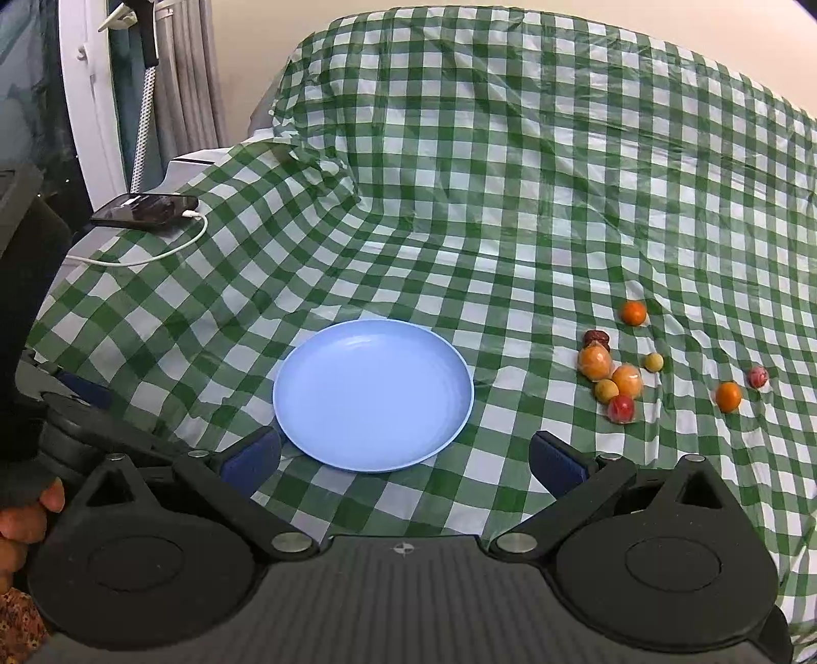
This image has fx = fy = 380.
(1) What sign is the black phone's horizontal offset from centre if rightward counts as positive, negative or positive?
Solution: negative
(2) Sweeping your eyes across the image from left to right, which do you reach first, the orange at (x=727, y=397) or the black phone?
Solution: the black phone
